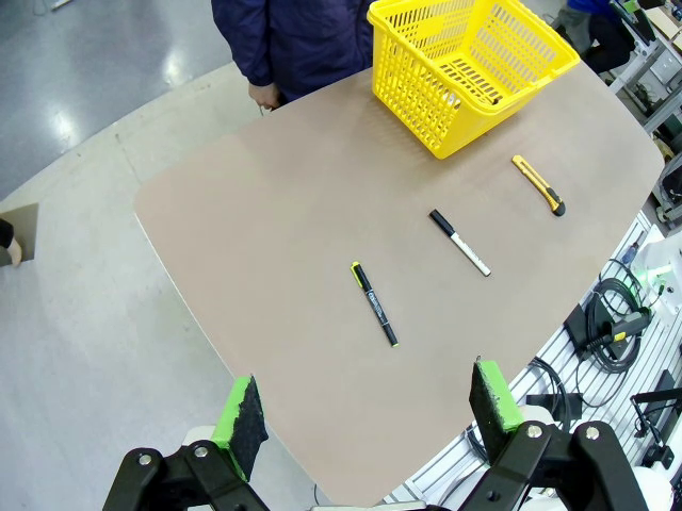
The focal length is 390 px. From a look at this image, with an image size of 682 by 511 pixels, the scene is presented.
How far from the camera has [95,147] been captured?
1524 mm

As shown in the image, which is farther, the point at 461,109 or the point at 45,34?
the point at 45,34

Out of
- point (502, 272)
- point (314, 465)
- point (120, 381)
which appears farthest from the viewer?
point (120, 381)

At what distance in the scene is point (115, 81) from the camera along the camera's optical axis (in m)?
1.67

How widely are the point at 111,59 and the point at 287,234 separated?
6.647 feet

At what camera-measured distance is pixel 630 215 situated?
693 millimetres

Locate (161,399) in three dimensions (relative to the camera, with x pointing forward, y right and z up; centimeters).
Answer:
(123.9, -64.7, -50.9)

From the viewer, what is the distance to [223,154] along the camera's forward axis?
59.3cm

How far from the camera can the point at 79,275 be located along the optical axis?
132.5cm

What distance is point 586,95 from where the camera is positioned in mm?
806

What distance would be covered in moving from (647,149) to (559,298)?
0.63 metres

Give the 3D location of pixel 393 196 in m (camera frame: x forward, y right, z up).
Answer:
(0.610, 0.087, 0.102)

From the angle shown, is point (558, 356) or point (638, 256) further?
point (638, 256)

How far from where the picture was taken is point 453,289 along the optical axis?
1.880ft

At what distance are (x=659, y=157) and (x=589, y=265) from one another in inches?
21.82

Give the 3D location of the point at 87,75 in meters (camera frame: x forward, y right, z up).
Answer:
(1.669, -1.419, 1.044)

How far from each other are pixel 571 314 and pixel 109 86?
2.23 metres

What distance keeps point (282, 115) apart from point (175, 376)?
3.465 ft

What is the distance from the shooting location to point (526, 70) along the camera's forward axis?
2.159 ft

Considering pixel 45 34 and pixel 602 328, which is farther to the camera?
pixel 45 34

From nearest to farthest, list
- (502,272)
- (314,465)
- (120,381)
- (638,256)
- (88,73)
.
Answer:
1. (314,465)
2. (502,272)
3. (638,256)
4. (120,381)
5. (88,73)

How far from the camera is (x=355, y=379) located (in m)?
0.51

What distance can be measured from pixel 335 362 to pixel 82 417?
125.3 centimetres
